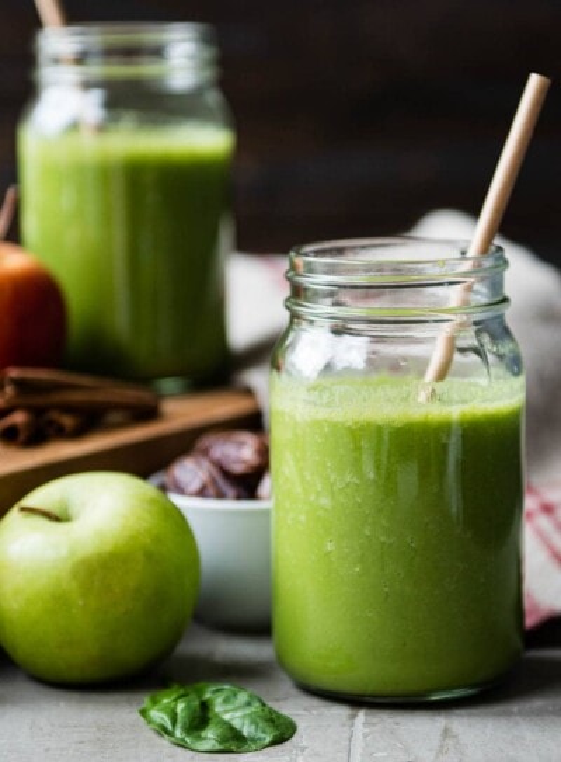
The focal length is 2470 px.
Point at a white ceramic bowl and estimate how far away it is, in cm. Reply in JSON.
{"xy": [230, 559], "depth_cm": 97.9}
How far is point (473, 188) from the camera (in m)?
1.43
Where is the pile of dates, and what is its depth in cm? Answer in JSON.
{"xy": [223, 466], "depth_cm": 99.9}
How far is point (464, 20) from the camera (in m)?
1.41
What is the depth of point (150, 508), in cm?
92.2
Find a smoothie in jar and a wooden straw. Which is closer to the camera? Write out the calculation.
Smoothie in jar: pixel (133, 195), depth ≈ 111.6 cm
Wooden straw: pixel (492, 208), depth ≈ 87.7 cm
Compare the depths: 87.7 < 111.6
Answer: wooden straw
